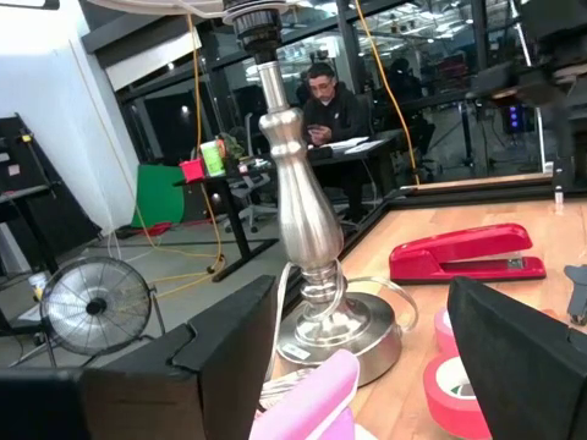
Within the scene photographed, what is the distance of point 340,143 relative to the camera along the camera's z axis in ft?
7.90

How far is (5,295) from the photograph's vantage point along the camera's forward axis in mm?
3794

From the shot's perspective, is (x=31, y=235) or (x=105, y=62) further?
(x=105, y=62)

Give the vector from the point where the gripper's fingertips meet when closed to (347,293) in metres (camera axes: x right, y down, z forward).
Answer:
(0.035, 0.052, 0.277)

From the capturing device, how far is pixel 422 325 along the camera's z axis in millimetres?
413

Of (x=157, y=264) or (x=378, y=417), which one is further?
(x=157, y=264)

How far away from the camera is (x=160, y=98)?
187.12 inches

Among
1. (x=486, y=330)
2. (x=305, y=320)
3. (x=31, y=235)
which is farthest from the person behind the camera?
(x=31, y=235)

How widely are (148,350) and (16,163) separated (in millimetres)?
3596

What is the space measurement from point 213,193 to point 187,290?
0.75 m

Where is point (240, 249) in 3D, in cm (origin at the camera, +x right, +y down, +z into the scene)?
(-42.7, 24.6, 328.9)

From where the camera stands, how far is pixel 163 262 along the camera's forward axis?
12.583 feet

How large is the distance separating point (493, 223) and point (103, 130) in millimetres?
5055

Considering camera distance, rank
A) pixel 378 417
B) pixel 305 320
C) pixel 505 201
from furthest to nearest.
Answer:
pixel 505 201 → pixel 305 320 → pixel 378 417

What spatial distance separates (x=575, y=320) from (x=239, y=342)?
398mm

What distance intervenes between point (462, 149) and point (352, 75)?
1.16 meters

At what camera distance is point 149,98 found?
4.80 metres

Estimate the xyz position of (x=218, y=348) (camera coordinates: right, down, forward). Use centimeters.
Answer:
(-1.2, 2.1, 6.6)

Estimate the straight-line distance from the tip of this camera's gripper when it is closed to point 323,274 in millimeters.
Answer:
251

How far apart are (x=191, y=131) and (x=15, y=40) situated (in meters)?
1.85

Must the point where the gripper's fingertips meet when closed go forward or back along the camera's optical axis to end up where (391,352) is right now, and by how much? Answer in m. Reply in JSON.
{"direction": "forward", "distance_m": 0.236}

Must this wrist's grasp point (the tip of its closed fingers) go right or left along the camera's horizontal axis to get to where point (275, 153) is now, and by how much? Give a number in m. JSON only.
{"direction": "left", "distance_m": 0.033}

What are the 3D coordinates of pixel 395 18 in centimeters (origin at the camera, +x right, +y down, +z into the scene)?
(90.1, -176.8, 341.8)

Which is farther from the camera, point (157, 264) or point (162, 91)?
point (162, 91)

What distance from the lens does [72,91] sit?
4611mm

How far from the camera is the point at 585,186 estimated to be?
613mm

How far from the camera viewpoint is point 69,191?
15.277 ft
